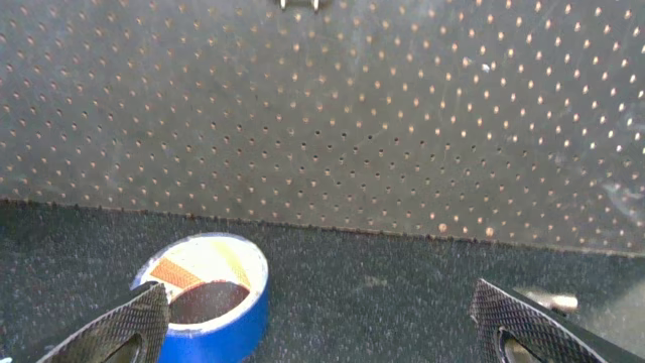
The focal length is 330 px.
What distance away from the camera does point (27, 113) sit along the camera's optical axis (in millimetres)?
328

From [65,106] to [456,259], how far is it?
0.42 metres

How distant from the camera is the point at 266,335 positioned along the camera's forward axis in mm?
247

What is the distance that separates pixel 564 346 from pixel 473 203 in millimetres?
300

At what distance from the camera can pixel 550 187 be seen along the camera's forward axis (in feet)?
1.10

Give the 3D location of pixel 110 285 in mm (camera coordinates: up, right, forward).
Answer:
(-85, -177, 276)

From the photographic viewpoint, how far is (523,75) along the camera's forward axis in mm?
298

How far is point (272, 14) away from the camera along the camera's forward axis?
286 millimetres

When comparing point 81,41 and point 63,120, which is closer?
point 81,41

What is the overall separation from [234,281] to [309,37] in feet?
0.74

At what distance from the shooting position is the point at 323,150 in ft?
1.08

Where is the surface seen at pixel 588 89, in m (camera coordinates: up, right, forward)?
(0.088, 0.246, 0.301)

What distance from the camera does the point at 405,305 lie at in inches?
11.04

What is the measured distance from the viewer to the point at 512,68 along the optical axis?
11.63 inches

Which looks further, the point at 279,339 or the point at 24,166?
the point at 24,166

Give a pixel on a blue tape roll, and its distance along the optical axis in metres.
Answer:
(207, 293), 0.276 metres

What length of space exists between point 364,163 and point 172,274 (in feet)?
0.65

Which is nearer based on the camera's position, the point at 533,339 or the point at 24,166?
the point at 533,339
